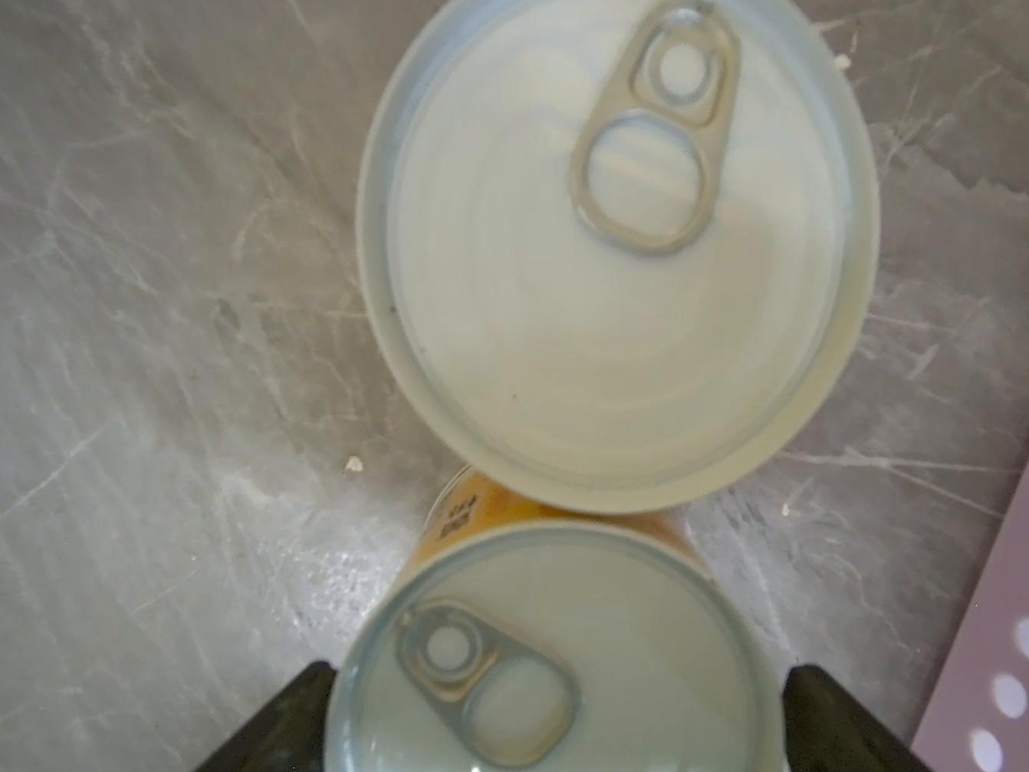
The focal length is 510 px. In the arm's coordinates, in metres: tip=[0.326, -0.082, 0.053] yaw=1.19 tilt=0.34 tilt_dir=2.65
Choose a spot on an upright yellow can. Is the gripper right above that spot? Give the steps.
Upright yellow can: at (550, 753)
Where the gripper would land: (556, 692)
Gap right in the picture ≈ -0.002 m
Gap up in the picture ≈ -0.004 m
Picture right, in the arm's axes = (cos(yaw), sin(yaw)) = (cos(1.19), sin(1.19)) = (0.372, 0.928)
Picture up, in the arm's axes = (-sin(yaw), cos(yaw)) = (-0.928, 0.372)
Move = gap right · picture right + gap up · picture up = -0.002 · (0.372, 0.928) + (-0.004) · (-0.928, 0.372) = (0.003, -0.003) m
Target = tip + move = (0.326, -0.082) + (0.003, -0.003) = (0.329, -0.085) m
Distance to move = √(0.003² + (-0.003)²) = 0.004 m
Lined up (within 0.02 m)? 0.004 < 0.02, so yes
